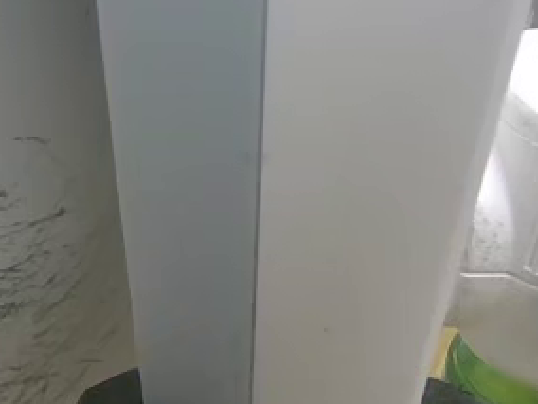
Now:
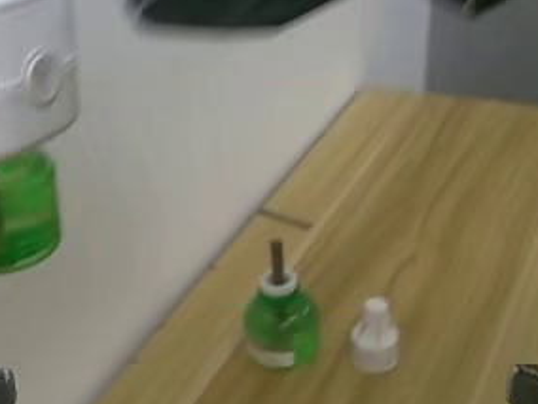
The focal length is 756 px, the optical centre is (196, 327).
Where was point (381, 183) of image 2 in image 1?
hidden
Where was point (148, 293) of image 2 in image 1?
out of view
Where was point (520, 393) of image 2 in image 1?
on the gripper
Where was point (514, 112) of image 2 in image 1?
out of view
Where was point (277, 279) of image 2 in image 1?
out of view
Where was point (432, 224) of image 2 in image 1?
out of view
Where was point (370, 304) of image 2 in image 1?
out of view
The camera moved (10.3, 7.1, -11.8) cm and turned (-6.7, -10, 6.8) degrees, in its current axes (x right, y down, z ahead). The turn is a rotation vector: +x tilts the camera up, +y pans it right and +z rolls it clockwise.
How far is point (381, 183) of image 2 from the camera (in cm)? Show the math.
In image 1: hidden, so can't triangulate
Depth: about 55.8 cm
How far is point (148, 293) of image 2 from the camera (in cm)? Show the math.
In image 1: out of view, so can't triangulate
Depth: about 45.1 cm
